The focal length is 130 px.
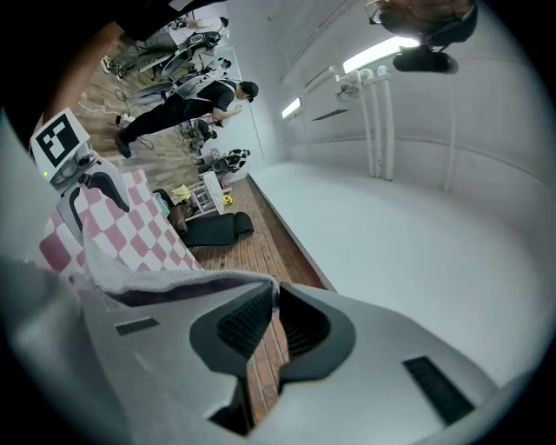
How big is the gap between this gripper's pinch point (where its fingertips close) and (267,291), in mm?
12

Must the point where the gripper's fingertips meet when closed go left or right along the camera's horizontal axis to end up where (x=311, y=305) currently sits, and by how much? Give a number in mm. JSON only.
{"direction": "right", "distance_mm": 26}

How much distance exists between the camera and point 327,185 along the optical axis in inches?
59.39

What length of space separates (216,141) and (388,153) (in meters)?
4.73

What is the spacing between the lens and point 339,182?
5.029 ft

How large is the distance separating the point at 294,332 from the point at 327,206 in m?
1.10

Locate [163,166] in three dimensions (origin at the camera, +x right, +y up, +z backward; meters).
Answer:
(-1.979, 0.931, -1.740)

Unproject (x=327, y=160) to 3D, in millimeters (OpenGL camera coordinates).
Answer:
(1139, 1375, -2745)

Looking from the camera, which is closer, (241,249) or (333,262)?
(333,262)

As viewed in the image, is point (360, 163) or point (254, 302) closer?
point (254, 302)

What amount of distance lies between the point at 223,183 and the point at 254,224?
3.63m

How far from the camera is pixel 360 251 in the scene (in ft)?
2.00

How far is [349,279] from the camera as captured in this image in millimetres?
504

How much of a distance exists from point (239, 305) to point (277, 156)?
5154mm

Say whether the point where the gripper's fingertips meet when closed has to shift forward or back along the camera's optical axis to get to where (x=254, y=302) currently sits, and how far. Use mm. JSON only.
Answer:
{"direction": "back", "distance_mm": 27}

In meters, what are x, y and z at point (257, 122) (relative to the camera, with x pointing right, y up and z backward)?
(-0.729, 3.464, -3.958)

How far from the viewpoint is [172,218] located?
96.3 cm

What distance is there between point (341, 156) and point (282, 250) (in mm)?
2336

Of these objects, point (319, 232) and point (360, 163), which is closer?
point (319, 232)

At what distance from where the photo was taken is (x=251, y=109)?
3701mm

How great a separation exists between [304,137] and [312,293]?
13.342 feet

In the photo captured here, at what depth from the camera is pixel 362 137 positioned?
5.522ft

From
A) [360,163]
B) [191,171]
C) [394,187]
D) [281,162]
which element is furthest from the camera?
[281,162]

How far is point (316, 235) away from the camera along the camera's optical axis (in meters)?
0.81

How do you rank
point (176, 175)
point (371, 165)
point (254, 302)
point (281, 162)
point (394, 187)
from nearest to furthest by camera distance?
point (254, 302) → point (394, 187) → point (371, 165) → point (176, 175) → point (281, 162)

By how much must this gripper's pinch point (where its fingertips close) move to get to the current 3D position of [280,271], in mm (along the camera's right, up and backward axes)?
(19, -276, -699)

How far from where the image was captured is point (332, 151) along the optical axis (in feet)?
8.18
